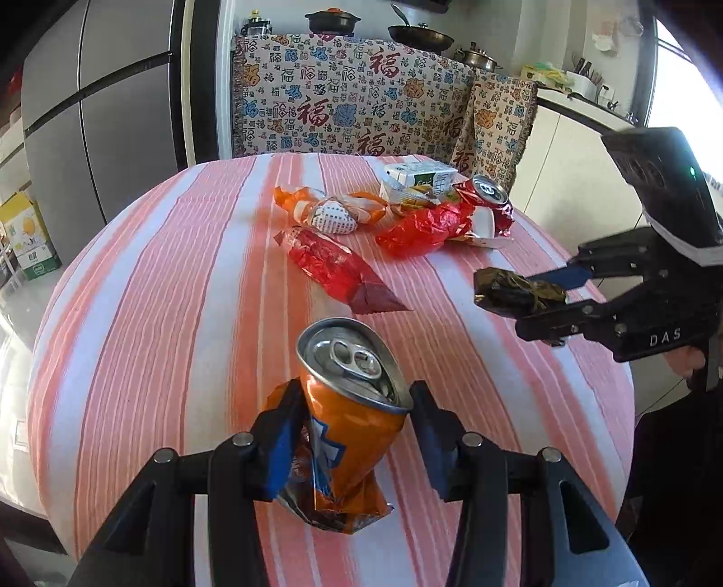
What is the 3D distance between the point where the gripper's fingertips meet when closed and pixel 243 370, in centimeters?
7.1

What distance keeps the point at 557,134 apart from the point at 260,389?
107.0 cm

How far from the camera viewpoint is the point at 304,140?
2.901 feet

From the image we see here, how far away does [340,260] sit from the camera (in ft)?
0.649

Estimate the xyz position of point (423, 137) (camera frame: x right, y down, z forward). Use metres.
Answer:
(0.282, -0.733, 0.982)

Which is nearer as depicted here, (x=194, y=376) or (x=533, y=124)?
(x=194, y=376)

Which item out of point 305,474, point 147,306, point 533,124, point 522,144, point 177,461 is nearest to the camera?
point 177,461

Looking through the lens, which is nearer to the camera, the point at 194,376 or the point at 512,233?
the point at 194,376

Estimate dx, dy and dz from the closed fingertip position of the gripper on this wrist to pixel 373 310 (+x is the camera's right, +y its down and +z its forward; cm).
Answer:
(1.2, -3.6, 6.8)

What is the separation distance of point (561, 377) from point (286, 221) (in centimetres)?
29.3

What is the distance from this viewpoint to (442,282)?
0.234 metres

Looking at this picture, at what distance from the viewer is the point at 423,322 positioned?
0.654 feet

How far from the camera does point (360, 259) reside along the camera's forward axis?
8.17 inches

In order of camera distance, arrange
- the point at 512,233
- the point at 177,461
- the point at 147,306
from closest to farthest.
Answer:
the point at 177,461, the point at 147,306, the point at 512,233

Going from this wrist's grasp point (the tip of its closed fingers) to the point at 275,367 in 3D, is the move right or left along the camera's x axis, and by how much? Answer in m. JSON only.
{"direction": "left", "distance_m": 0.048}

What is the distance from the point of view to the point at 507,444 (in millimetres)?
138

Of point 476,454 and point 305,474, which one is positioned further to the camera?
point 305,474

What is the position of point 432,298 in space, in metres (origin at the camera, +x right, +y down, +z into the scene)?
(0.061, -0.011, 0.218)

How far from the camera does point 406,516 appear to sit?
109 millimetres

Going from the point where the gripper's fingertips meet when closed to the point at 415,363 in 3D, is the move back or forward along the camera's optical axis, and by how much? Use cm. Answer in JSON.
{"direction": "forward", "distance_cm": 4.3}

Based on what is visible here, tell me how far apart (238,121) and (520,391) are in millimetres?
1079

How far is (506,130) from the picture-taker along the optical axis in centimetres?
77.9

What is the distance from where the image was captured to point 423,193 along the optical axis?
0.789ft

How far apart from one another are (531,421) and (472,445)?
120 millimetres

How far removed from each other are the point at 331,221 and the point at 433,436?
0.213 meters

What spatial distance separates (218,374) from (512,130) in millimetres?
1155

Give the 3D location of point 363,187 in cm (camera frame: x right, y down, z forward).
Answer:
(1.0, -17.1, 35.4)
